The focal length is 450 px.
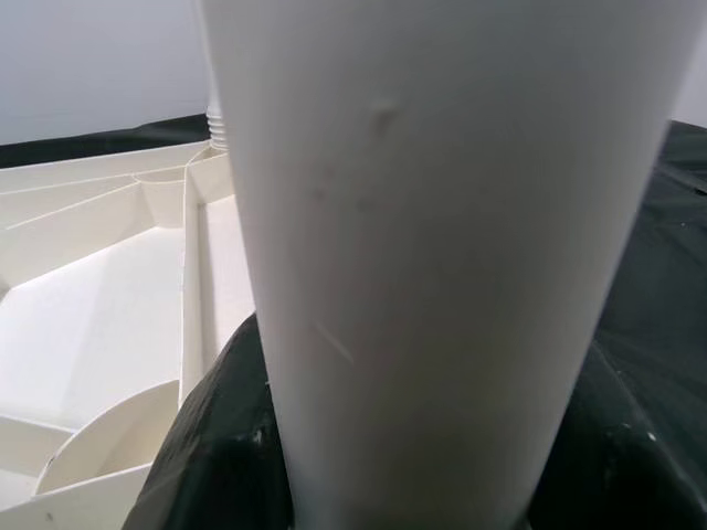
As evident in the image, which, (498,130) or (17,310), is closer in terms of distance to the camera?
(498,130)

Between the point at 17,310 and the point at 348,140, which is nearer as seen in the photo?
the point at 348,140

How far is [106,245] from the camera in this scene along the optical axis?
34.3 cm

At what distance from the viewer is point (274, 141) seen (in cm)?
5.1

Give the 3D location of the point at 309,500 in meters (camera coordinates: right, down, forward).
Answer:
(-0.006, 0.033, 0.062)

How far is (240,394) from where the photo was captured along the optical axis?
60 mm

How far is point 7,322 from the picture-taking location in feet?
0.92

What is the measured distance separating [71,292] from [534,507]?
0.32 meters

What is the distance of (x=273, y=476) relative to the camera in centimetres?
5.9

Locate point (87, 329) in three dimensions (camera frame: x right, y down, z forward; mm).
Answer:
(-160, 41, 267)

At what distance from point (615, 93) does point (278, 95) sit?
0.128ft

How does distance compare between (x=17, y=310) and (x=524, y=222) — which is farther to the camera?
(x=17, y=310)

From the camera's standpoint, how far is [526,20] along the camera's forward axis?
1.63 inches

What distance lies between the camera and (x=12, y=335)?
0.27m

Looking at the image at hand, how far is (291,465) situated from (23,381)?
0.24m

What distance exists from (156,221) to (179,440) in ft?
1.09

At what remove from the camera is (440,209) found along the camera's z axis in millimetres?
48

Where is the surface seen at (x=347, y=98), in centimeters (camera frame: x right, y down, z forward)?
(-0.1, -1.6, 4.5)

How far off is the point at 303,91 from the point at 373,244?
1.8 centimetres

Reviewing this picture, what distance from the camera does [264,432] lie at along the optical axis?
5.7 centimetres

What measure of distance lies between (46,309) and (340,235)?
0.31 meters
